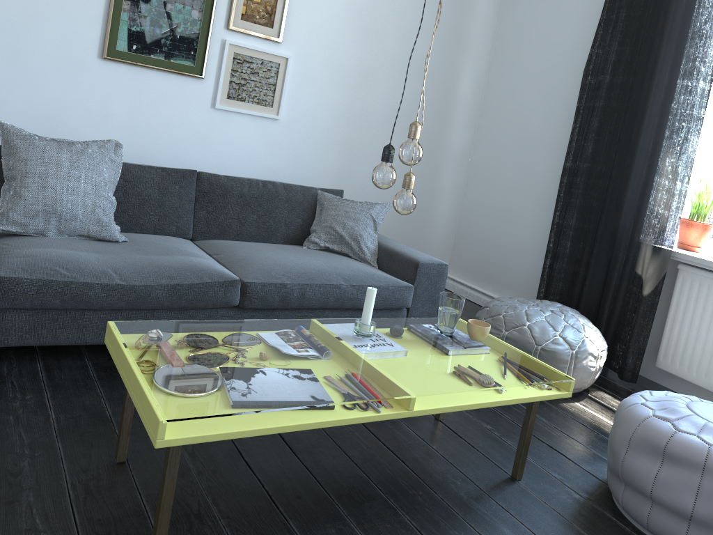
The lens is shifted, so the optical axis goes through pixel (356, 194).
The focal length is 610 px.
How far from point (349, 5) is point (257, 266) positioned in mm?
1983

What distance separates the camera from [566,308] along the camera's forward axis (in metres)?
3.25

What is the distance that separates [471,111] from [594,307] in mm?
1783

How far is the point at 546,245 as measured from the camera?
4100 millimetres

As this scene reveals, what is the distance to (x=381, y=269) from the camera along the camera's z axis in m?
3.45

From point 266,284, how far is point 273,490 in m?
1.03

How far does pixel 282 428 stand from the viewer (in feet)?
4.87

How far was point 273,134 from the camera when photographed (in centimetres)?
388

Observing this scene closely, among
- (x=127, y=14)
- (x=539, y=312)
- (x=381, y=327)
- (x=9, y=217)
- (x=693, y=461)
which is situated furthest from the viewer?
(x=381, y=327)

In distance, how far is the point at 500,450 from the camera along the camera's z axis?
2.33 meters

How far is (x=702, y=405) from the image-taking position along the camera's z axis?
6.88 feet

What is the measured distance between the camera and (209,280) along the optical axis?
259 cm

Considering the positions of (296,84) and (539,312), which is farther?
(296,84)

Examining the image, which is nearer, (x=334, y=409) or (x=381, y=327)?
(x=334, y=409)

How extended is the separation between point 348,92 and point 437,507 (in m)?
2.78

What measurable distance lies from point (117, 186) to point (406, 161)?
181 cm

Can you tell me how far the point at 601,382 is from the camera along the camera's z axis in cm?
333

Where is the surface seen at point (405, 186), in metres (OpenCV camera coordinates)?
(0.15, -0.02, 1.88)

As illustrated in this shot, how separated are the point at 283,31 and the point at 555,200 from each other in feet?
6.81

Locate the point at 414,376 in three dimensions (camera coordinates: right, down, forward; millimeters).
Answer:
(1005, 3147, 10599)

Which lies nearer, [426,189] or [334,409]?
[334,409]

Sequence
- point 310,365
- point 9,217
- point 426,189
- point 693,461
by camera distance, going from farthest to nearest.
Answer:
1. point 310,365
2. point 426,189
3. point 9,217
4. point 693,461

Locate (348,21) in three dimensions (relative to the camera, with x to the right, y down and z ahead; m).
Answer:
(-0.05, -1.13, 4.02)
